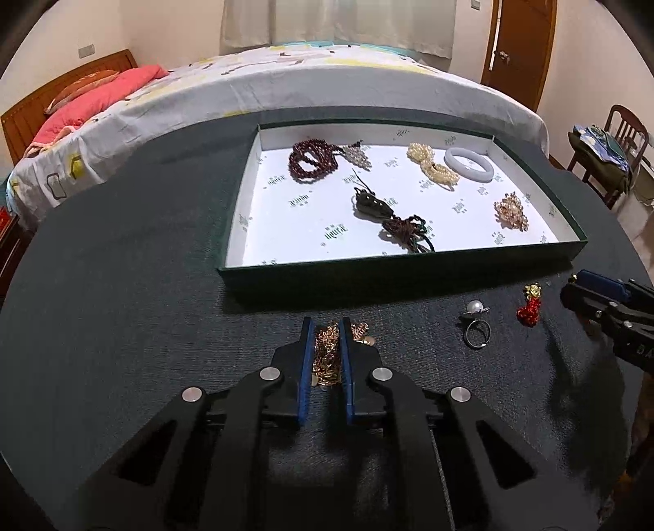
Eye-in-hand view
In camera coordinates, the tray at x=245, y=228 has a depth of 18.1 centimeters.
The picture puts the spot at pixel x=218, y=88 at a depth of 39.6 centimeters.
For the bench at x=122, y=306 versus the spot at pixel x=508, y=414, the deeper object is the bench at x=122, y=306.
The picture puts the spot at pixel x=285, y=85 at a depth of 40.8 centimeters.
